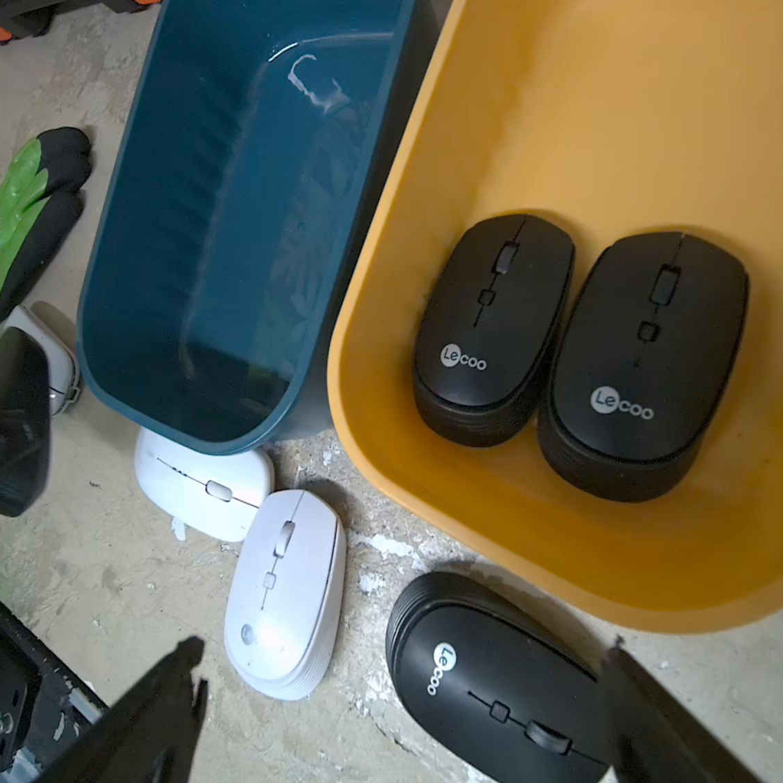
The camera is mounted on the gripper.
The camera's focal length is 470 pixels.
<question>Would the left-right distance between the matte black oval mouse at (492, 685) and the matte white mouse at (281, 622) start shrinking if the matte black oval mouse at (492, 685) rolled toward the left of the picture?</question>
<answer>yes</answer>
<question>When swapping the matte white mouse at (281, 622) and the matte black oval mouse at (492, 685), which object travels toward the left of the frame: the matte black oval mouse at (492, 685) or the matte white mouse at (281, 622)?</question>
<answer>the matte black oval mouse</answer>
